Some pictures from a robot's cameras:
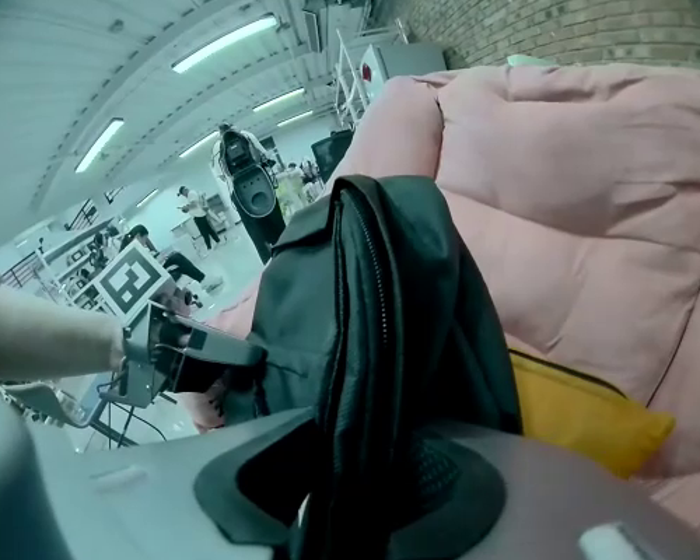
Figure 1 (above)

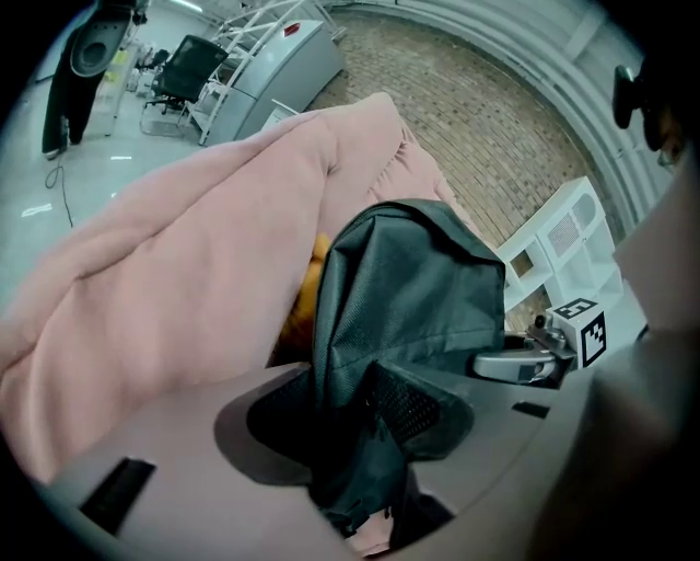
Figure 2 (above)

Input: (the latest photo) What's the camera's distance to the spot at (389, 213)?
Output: around 11.6cm
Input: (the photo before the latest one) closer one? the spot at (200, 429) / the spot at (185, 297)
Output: the spot at (185, 297)
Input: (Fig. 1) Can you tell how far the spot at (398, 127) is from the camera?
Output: around 30.3cm
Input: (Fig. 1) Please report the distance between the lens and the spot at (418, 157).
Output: around 29.9cm
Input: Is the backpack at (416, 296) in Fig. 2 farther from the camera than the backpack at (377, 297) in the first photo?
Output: yep
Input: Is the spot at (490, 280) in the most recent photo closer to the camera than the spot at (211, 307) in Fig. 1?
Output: yep
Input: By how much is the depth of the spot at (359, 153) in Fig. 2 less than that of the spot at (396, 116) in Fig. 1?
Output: 7.7cm
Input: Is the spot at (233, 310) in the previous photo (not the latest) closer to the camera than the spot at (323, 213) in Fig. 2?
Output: nope
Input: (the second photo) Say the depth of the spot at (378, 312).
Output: around 11.4cm
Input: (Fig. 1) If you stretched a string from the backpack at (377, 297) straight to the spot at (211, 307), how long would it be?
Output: around 253.5cm
